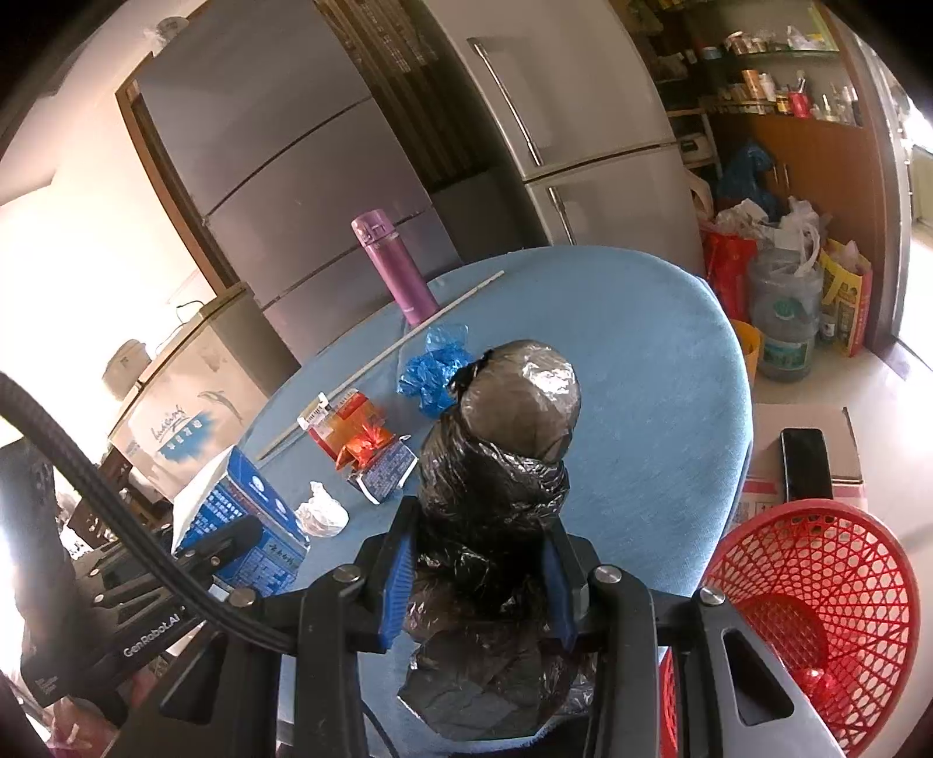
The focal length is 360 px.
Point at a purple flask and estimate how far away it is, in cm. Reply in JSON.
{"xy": [377, 235], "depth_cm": 52.0}
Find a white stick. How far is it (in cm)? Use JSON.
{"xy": [497, 274], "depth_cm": 65.5}
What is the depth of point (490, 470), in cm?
8.9
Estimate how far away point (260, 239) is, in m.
0.737
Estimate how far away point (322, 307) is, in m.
0.886
